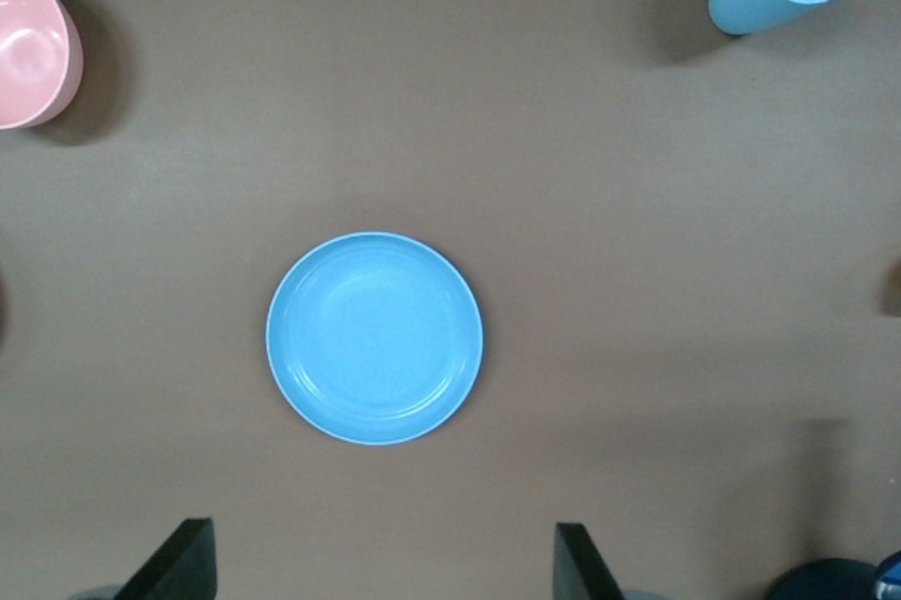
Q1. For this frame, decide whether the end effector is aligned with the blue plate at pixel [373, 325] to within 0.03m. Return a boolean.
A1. false

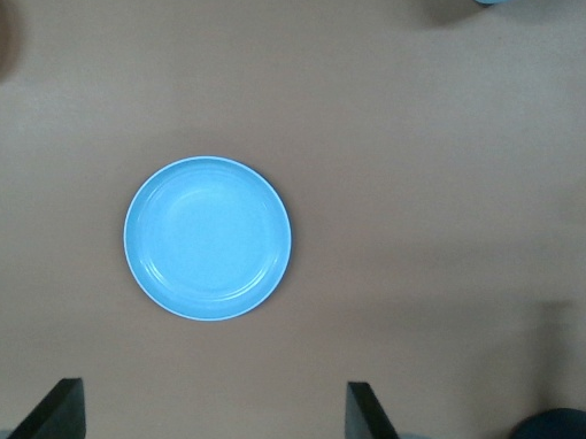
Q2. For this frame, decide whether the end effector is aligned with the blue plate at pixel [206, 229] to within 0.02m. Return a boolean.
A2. false

